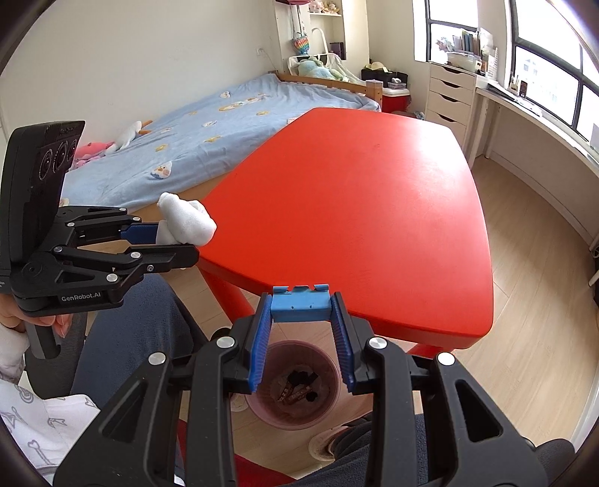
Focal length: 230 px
deeper object, point <467, 92> vs the pink bin at <295, 385>	point <467, 92>
point <467, 92> → the pink bin at <295, 385> length	168.6 centimetres
camera range to point <254, 420>	52.0 centimetres
point <354, 320> camera distance	9.3 centimetres
